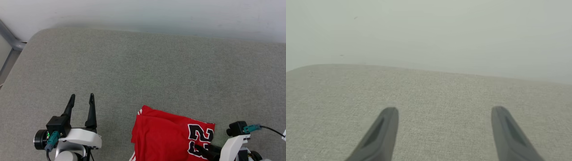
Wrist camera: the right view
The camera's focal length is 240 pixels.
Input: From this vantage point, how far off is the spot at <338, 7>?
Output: about 67.9 cm
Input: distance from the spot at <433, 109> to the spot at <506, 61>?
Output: about 36.6 cm
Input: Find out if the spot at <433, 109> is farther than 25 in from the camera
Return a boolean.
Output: false
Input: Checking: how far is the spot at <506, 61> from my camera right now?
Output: about 63.4 cm
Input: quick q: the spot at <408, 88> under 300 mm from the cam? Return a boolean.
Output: false
